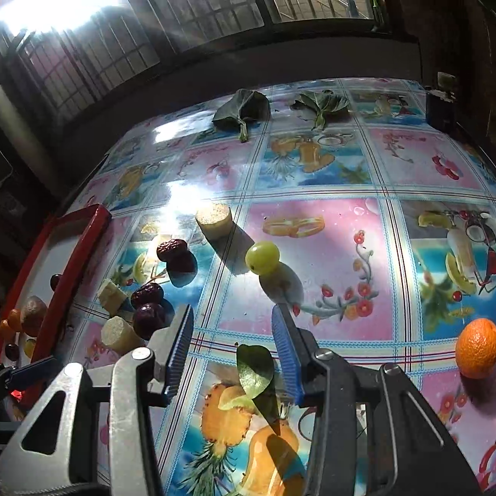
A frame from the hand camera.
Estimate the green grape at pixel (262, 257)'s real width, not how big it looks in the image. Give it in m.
The green grape at pixel (262, 257): about 0.025 metres.

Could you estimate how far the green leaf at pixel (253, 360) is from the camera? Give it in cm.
That's 13.8 centimetres.

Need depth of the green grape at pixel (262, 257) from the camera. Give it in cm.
About 16.5 centimetres from the camera.

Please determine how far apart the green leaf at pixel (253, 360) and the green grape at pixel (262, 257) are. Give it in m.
About 0.071 metres.

